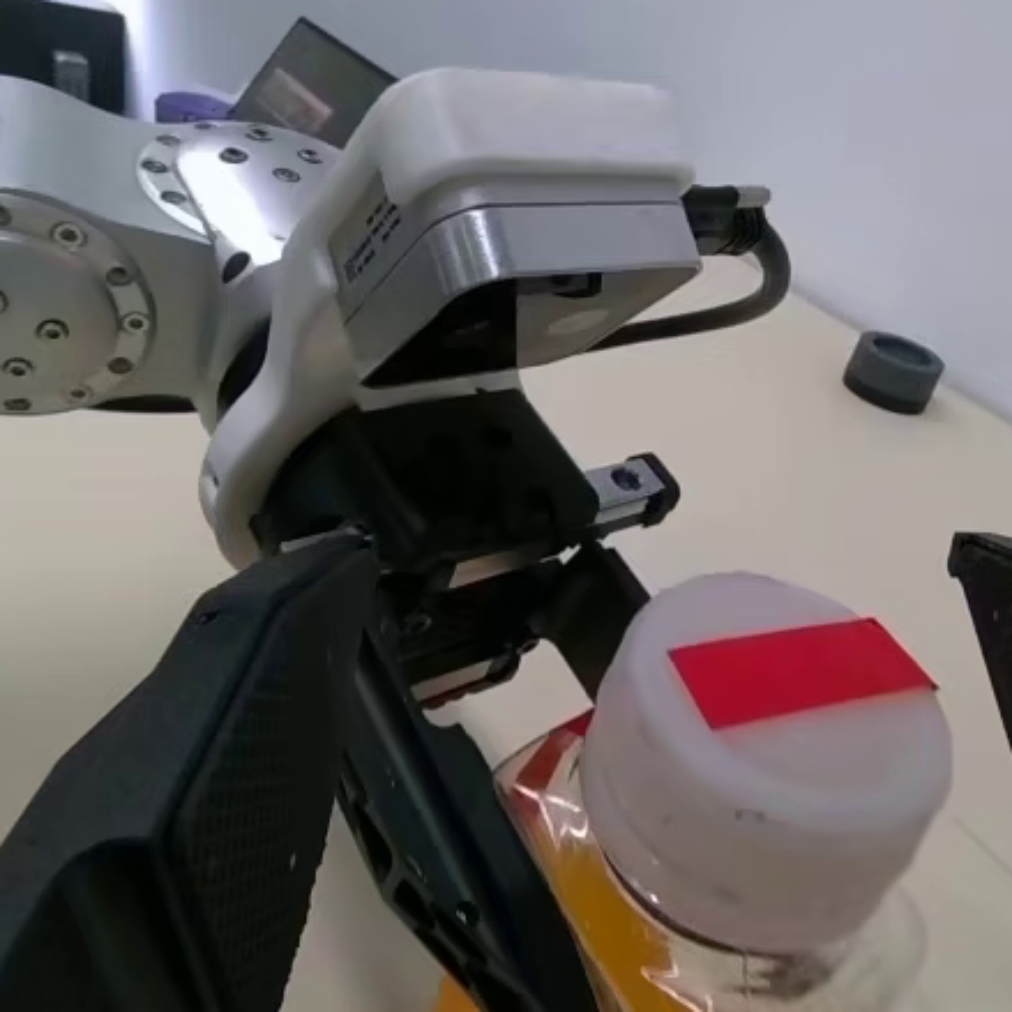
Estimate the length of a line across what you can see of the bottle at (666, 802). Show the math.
Real size ≈ 5.4 cm
Opposite edges: (503, 802), (943, 802)
Size in pixels = 943 − 503 = 440 px
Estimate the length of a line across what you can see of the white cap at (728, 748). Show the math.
Real size ≈ 3.7 cm
Opposite edges: (605, 680), (914, 851)
Size in pixels = √((914 − 605)² + (851 − 680)²) = 353 px
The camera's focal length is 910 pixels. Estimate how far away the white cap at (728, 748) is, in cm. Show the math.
Depth = focal length × real size / size in pixels = 910 × 3.7 / 353 = 9.5 cm
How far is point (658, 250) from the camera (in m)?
0.125
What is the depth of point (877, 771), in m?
0.096
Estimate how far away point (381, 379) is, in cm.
14.3
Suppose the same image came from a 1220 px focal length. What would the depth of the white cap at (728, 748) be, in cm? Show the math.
Depth = focal length × real size / size in pixels = 1220 × 3.7 / 353 = 12.8 cm
